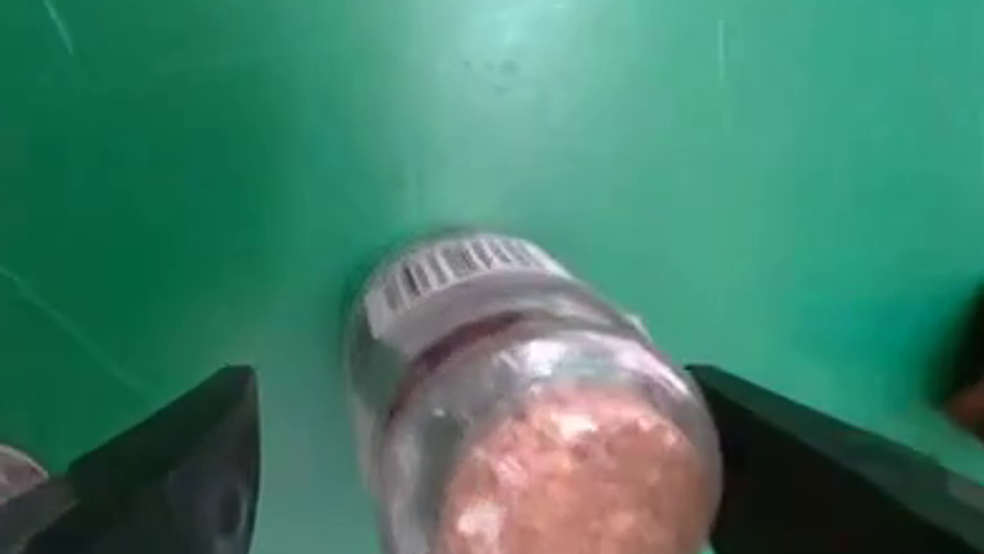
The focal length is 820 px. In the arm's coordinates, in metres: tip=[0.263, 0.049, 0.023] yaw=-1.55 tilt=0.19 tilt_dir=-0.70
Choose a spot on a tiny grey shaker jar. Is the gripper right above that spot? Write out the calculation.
Tiny grey shaker jar: at (554, 484)
Spot straight below the gripper: (483, 403)
Error right in the image: about 0.002 m
Error up in the image: about 0.001 m
Image right, in the arm's axes = (cos(yaw), sin(yaw)) = (cos(-1.55), sin(-1.55)) = (0.021, -1.000)
Image up, in the arm's axes = (-sin(yaw), cos(yaw)) = (1.000, 0.021)
Move = error right * image right + error up * image up = 0.002 * (0.021, -1.000) + 0.001 * (1.000, 0.021) = (0.001, -0.002) m
New position = tip + move = (0.263, 0.049) + (0.001, -0.002) = (0.264, 0.047) m
Length of the move = sqrt(0.001^2 + (-0.002)^2) = 0.002 m
Lined up (within 0.02 m)? 0.002 < 0.02, so yes
